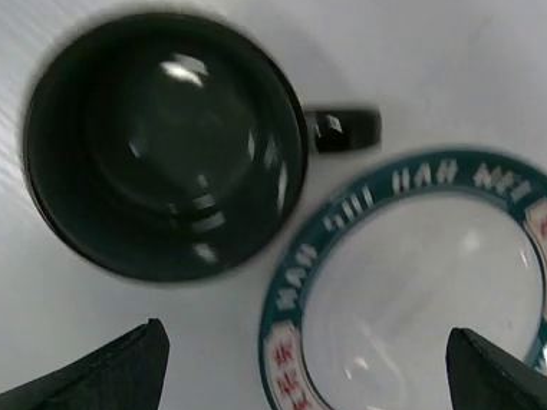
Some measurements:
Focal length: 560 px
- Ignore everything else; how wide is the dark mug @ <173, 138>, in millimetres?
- 88 mm
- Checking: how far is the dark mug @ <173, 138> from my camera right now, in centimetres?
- 25.5 cm
